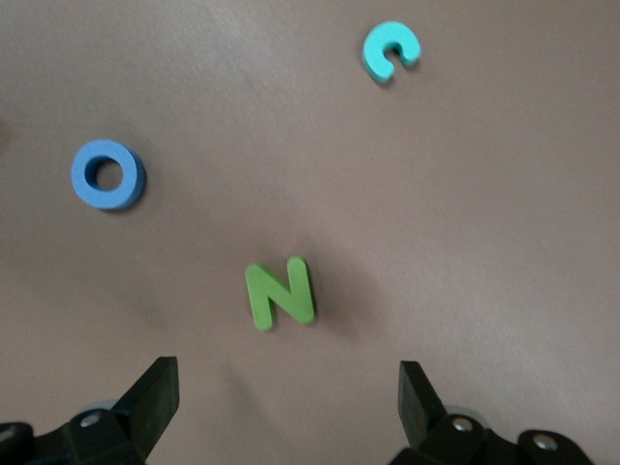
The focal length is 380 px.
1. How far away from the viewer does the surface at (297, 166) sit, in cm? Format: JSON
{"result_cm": 18.3}
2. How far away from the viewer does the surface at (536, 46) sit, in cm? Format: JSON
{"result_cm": 17.6}
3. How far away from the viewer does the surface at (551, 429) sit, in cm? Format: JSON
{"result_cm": 18.9}
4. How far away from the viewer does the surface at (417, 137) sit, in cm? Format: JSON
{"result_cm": 18.0}
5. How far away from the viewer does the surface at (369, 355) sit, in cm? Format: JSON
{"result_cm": 18.8}
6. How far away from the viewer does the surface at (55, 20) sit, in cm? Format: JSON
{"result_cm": 18.1}
